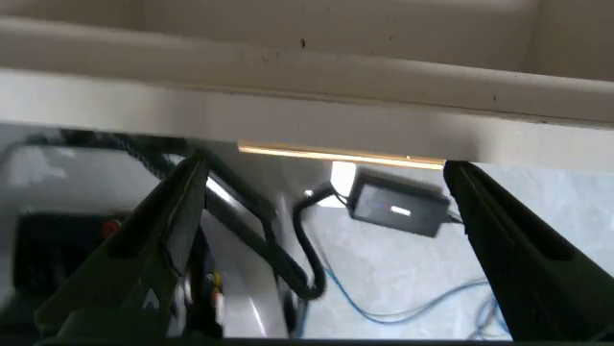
What depth does the camera see the point at [514, 17] at in centimeters?
25.0 centimetres.

What distance is the point at [467, 36] from the camera at in centimeters?
24.9 centimetres.

What's the z-distance of the point at [459, 42] from the camera in centimeters?
24.9 centimetres.

what's the real distance the point at [459, 42] to the point at [507, 44]
[centimeters]
4.1 centimetres.

distance camera the point at [507, 44]
[centimeters]
25.1 centimetres.

how far away is the point at [467, 36] from the point at [514, 17]
[centimeters]
4.2 centimetres.

